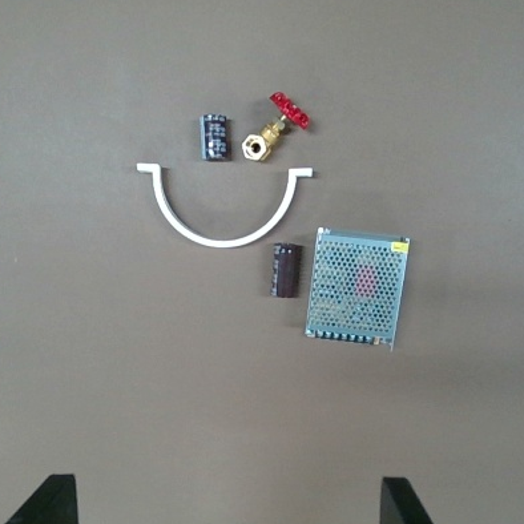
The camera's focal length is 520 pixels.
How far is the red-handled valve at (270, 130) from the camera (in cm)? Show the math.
Real size: about 7.5 cm
Endpoints: (245, 156), (296, 105)
Apparent size = sqrt((296 - 245)^2 + (156 - 105)^2) = 72 px
Distance = focal length * real size / apparent size = 520 * 7.5 / 72 = 54.2 cm
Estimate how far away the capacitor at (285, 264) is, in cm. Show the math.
Real size: about 6.2 cm
Endpoints: (283, 297), (288, 243)
Apparent size = sqrt((288 - 283)^2 + (297 - 243)^2) = 54 px
Distance = focal length * real size / apparent size = 520 * 6.2 / 54 = 59.7 cm
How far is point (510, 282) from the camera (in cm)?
60.3
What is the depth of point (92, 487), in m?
0.686
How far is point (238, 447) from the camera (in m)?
0.662
